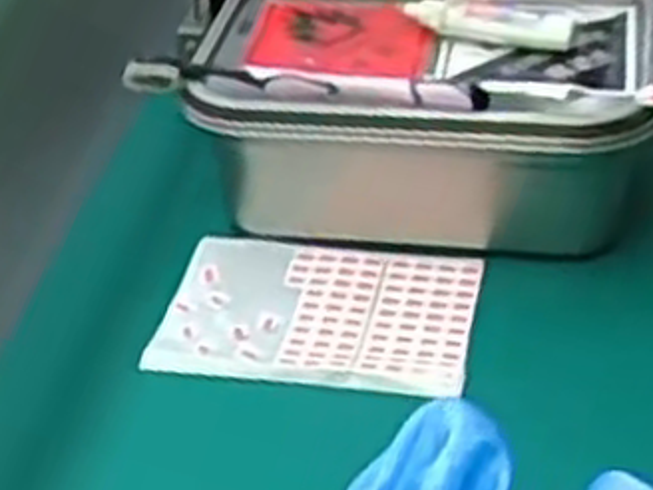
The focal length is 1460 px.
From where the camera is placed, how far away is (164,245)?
78.9 centimetres

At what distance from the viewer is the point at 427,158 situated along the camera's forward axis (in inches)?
29.14

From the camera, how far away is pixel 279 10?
839 mm

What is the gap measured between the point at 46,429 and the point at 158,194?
6.32 inches

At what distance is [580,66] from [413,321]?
16.2cm

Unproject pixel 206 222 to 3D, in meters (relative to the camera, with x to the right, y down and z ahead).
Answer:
(-0.064, -0.012, 0.778)

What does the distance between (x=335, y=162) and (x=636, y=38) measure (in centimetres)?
17.9

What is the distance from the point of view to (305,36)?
2.652 feet

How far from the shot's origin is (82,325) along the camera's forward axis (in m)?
0.796

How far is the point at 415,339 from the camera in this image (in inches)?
28.38

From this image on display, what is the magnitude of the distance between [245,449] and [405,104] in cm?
23.0

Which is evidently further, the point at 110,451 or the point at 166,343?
the point at 110,451

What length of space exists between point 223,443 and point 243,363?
0.454 ft

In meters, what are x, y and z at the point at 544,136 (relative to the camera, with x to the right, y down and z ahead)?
(0.107, -0.053, 0.721)

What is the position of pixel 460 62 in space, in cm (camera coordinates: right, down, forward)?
(7.2, -9.7, 78.3)

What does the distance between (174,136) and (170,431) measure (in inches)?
7.21

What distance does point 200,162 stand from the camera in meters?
0.754

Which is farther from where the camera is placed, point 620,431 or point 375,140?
point 620,431

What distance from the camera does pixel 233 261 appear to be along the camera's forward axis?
0.783 m

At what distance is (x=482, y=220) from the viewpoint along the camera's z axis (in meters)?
0.761
